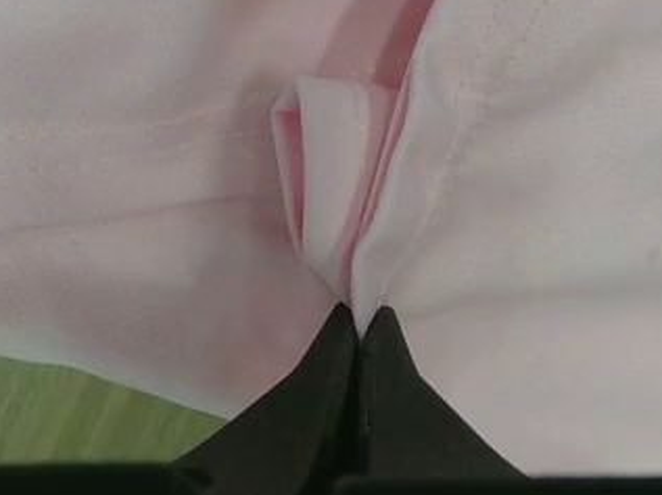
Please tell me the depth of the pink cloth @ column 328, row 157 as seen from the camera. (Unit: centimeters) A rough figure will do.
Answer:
~15 cm
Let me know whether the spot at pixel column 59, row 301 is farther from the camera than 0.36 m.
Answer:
No
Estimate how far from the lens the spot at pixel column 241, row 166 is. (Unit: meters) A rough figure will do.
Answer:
~0.16 m
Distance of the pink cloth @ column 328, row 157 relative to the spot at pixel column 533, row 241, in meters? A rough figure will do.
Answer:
~0.04 m
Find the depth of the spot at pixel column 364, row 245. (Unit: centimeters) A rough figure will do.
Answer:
~15 cm
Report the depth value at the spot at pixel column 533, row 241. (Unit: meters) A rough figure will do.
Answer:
~0.16 m
